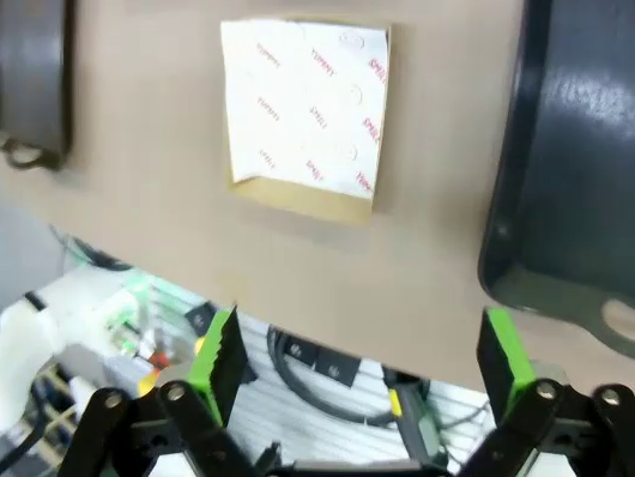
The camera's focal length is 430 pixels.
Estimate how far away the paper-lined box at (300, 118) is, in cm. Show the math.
True size ≈ 14.7 cm
Edges: (295, 211), (306, 21)
Size in pixels = √((306 - 295)² + (211 - 21)²) = 190 px
Distance = focal length × true size / size in pixels = 430 × 14.7 / 190 = 33.3 cm
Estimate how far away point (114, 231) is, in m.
0.47
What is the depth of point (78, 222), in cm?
50.0
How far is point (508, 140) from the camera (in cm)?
26.3
